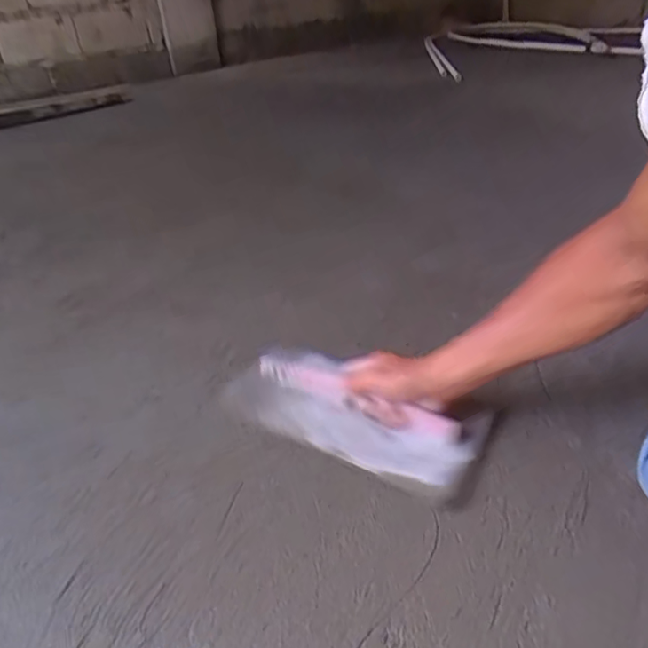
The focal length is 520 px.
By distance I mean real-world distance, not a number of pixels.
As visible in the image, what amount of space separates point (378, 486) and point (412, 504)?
40 mm

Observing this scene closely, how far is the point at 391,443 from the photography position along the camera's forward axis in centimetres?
59.7

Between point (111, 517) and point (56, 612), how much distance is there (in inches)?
3.98

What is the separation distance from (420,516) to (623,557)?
188mm

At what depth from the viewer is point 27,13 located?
7.299 feet

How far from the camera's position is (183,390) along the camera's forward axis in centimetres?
72.6

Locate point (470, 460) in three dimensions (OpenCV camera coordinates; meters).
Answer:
(0.161, 0.150, 0.573)

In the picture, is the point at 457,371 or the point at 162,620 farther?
the point at 457,371

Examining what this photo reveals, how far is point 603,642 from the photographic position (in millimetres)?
431

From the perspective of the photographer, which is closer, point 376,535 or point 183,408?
point 376,535

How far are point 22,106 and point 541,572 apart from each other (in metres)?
2.701

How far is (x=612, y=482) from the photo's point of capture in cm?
54.4

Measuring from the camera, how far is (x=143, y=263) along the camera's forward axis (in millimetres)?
1055

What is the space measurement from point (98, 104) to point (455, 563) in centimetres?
265.6

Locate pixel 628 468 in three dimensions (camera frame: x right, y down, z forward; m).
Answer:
(0.327, 0.155, 0.561)

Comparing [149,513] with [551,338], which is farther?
[149,513]

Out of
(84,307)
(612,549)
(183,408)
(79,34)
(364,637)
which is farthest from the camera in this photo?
(79,34)

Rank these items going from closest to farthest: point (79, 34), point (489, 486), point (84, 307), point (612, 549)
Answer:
1. point (612, 549)
2. point (489, 486)
3. point (84, 307)
4. point (79, 34)

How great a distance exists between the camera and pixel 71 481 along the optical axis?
598 millimetres

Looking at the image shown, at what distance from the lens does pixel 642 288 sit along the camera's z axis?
1.490 ft

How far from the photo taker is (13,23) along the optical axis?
220.9cm

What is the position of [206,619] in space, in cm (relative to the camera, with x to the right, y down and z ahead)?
(-10.6, 26.5, 46.8)

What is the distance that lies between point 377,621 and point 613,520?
25.4 centimetres
